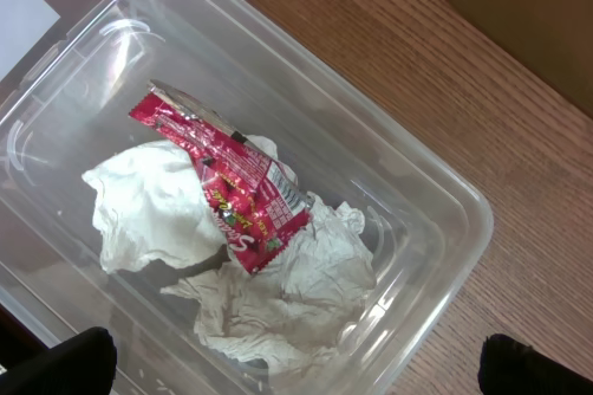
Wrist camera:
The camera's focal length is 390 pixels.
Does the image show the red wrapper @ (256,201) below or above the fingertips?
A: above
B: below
A: above
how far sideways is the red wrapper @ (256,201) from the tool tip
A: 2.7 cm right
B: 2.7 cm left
B: 2.7 cm left
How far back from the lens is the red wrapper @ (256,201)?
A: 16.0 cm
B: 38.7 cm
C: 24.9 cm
C: 24.9 cm
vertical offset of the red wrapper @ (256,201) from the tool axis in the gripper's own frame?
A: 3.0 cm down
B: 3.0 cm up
A: 3.0 cm down
